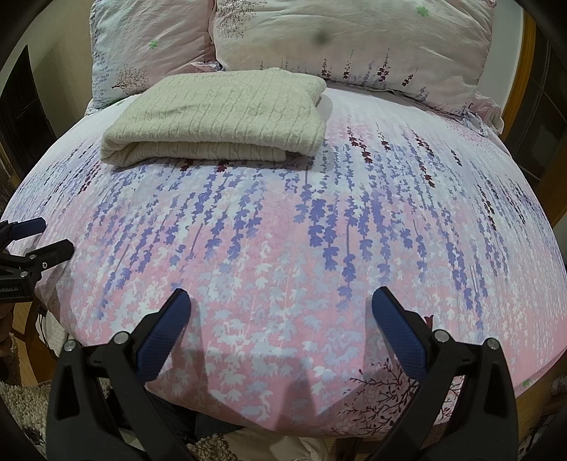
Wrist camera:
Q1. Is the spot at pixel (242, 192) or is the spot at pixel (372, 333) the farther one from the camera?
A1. spot at pixel (242, 192)

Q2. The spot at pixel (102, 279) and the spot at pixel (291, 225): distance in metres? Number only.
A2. 0.147

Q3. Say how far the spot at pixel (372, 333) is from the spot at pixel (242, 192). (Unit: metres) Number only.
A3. 0.133

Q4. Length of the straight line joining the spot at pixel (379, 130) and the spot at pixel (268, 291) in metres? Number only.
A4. 0.236

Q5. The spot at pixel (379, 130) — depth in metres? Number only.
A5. 0.236

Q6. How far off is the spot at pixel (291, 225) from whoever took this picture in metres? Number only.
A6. 0.148

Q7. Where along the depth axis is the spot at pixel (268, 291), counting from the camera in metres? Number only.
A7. 0.121

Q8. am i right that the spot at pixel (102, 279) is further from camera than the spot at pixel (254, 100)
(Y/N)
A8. N

